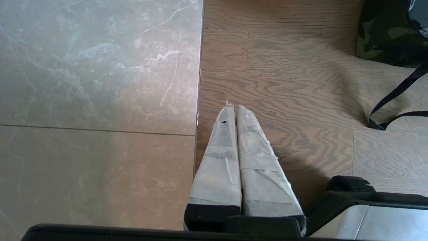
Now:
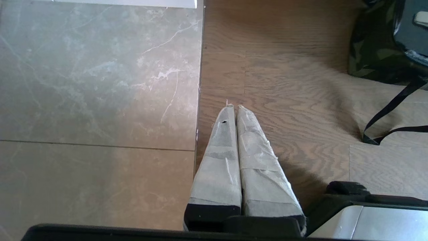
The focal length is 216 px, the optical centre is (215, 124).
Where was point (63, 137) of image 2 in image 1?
[59, 122]
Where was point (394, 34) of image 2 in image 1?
[409, 10]
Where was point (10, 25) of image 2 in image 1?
out of view
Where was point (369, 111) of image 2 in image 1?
[376, 95]
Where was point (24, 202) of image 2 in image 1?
[23, 186]
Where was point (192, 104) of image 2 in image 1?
[192, 87]
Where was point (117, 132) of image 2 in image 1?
[115, 116]
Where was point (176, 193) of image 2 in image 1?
[176, 179]
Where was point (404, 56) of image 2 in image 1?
[418, 35]
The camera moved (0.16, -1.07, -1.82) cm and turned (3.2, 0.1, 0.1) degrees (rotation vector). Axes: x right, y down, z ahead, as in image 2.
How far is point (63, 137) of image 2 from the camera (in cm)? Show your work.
In image 1: (59, 122)
Lens distortion: small
Corrected for the turn = (59, 122) rotated by (-3.2, -0.1, -0.1) degrees = (58, 134)
Disparity in x = 58 − 63 = -5 px, too small to triangulate
Estimated depth ≈ 60.8 cm
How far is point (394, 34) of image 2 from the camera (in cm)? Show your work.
In image 1: (409, 10)
Lens distortion: small
Corrected for the turn = (409, 10) rotated by (-3.2, -0.1, -0.1) degrees = (403, 25)
Disparity in x = 403 − 394 = 9 px, too small to triangulate
Estimated depth ≈ 47.2 cm
